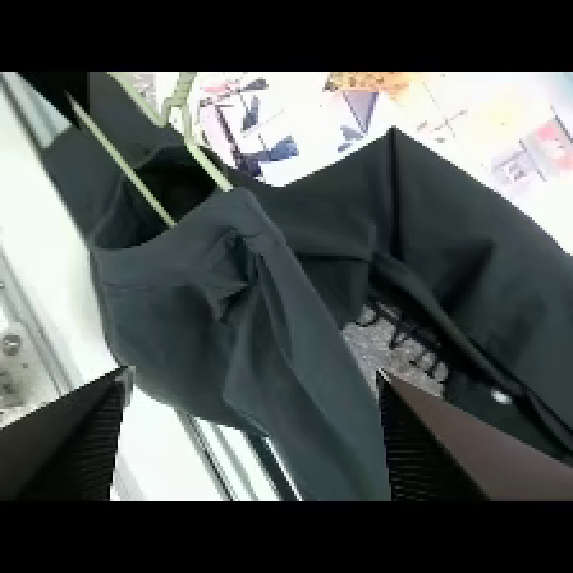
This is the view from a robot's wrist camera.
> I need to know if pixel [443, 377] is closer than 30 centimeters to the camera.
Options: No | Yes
No
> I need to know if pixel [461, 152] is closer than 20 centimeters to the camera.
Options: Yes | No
No
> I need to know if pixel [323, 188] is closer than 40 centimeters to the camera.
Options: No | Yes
No
